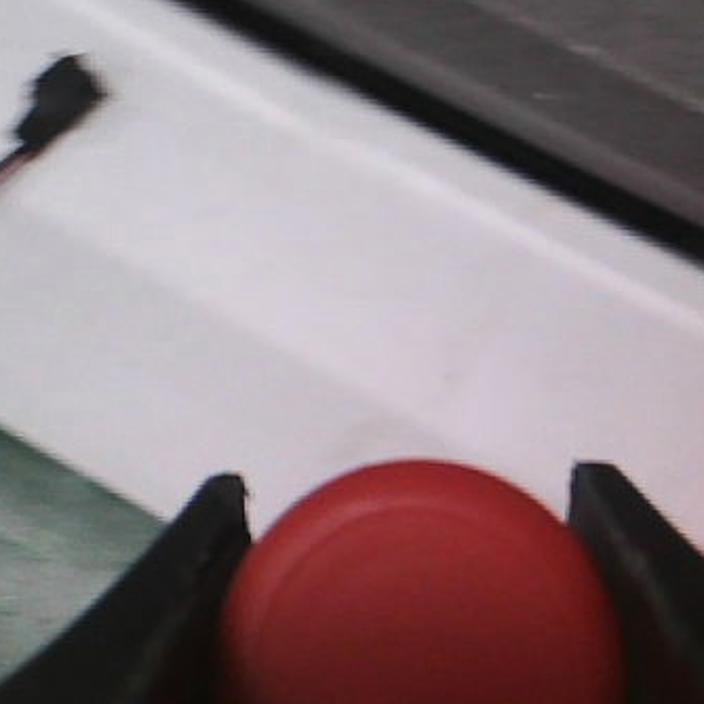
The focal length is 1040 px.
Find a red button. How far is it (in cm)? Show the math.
Location: (422, 643)
Opposite edges: (222, 628), (616, 628)
Apparent size = 616 - 222 = 394 px
True size ≈ 3.2 cm
Distance from the camera = focal length · true size / apparent size = 1040 · 3.2 / 394 = 8.4 cm
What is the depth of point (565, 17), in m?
0.321
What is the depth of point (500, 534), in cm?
9.1
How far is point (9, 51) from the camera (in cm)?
43.2
